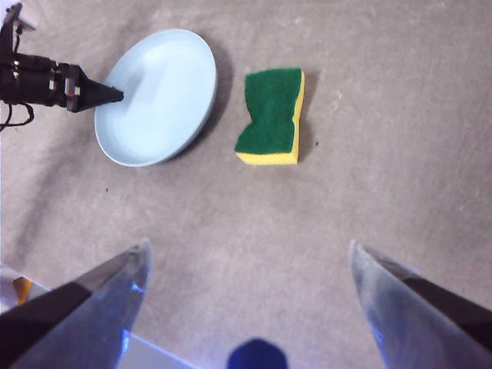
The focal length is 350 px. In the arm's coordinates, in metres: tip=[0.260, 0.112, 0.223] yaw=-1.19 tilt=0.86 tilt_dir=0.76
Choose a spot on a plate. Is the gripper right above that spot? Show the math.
Plate: pixel (157, 95)
Spot straight below the gripper: (344, 299)
Gap right in the image ≈ -0.224 m
Gap up in the image ≈ 0.274 m
Image right, in the arm's axes = (cos(yaw), sin(yaw)) = (cos(-1.19), sin(-1.19)) = (0.372, -0.928)
Image up, in the arm's axes = (-sin(yaw), cos(yaw)) = (0.928, 0.372)
Move = gap right × image right + gap up × image up = -0.224 × (0.372, -0.928) + 0.274 × (0.928, 0.372) = (0.171, 0.310) m
Target = tip + move = (0.260, 0.112) + (0.171, 0.310) = (0.431, 0.422) m
Length of the move = √(0.171² + 0.310²) = 0.354 m
Lined up (within 0.02 m)? 0.354 ≥ 0.02, so no
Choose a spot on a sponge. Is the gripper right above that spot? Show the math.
Sponge: pixel (270, 115)
Spot straight below the gripper: (344, 299)
Gap right in the image ≈ -0.050 m
Gap up in the image ≈ 0.180 m
Image right, in the arm's axes = (cos(yaw), sin(yaw)) = (cos(-1.19), sin(-1.19)) = (0.372, -0.928)
Image up, in the arm's axes = (-sin(yaw), cos(yaw)) = (0.928, 0.372)
Move = gap right × image right + gap up × image up = -0.050 × (0.372, -0.928) + 0.180 × (0.928, 0.372) = (0.148, 0.113) m
Target = tip + move = (0.260, 0.112) + (0.148, 0.113) = (0.408, 0.225) m
Length of the move = √(0.148² + 0.113²) = 0.186 m
Lined up (within 0.02 m)? 0.186 ≥ 0.02, so no
